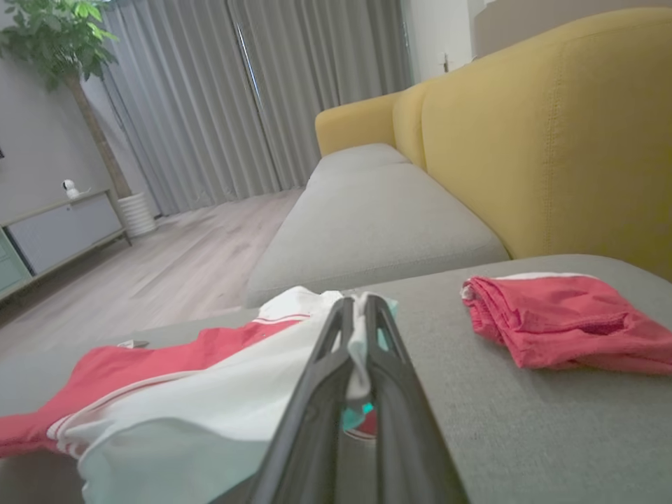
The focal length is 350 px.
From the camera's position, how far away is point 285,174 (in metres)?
3.87

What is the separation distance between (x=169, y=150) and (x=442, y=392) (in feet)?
13.76

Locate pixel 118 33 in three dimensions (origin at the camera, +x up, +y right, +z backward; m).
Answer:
(2.073, -2.065, -3.473)

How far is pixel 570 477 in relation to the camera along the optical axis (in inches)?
7.89

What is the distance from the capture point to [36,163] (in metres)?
2.69

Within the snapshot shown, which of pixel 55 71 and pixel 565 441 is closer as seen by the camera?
pixel 565 441

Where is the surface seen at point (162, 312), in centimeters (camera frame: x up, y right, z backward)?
(-27.2, -77.2, -156.3)

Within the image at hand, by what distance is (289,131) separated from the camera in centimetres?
371.1

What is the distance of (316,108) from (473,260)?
333.3cm

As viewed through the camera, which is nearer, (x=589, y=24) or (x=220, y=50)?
(x=589, y=24)

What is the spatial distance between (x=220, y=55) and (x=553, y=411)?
157.90 inches

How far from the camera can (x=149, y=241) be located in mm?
3068

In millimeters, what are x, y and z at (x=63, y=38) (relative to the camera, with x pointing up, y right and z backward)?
(1601, -2046, -2725)

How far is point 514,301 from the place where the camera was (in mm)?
294

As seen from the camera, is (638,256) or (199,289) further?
(199,289)

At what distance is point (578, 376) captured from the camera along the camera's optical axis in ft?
0.88

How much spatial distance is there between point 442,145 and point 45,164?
3035 mm

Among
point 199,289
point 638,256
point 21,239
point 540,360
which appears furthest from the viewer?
point 21,239

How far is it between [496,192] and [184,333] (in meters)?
0.65

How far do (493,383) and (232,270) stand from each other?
1726mm

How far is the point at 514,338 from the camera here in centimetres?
27.0

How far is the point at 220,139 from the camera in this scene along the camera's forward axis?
3759 millimetres

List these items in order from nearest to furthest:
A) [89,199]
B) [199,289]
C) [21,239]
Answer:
1. [199,289]
2. [21,239]
3. [89,199]
